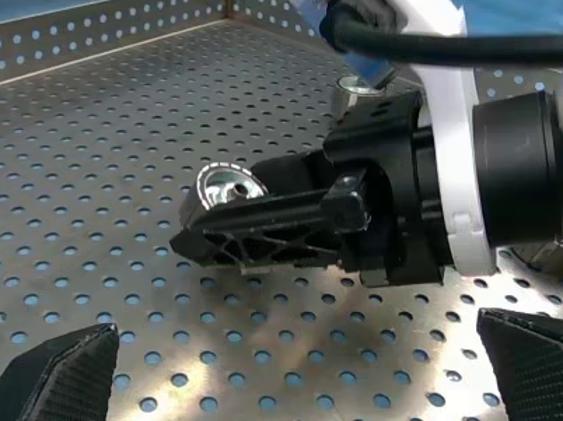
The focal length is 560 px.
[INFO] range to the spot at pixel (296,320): 24.5 cm.
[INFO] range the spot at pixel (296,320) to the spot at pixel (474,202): 10.7 cm.
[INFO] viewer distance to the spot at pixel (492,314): 10.6 cm.
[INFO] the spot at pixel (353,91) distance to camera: 39.2 cm.
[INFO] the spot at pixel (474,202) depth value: 16.5 cm.
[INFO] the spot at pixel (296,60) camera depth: 50.0 cm.
